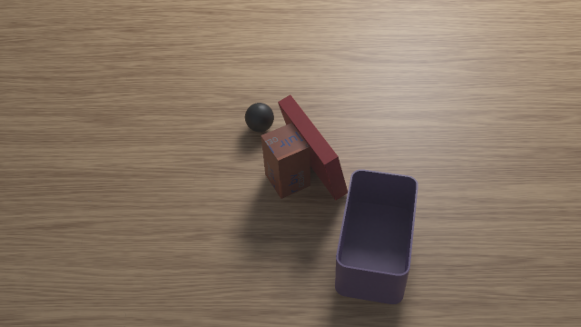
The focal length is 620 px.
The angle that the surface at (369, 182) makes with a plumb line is 0 deg.
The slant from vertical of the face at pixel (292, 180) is 0 deg.
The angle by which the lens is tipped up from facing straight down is 39 deg.
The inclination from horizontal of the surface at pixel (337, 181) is 90 deg.
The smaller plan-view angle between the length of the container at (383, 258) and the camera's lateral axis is 78 deg.
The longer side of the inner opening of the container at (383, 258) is 5 in.
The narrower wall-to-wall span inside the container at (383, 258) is 3 in.
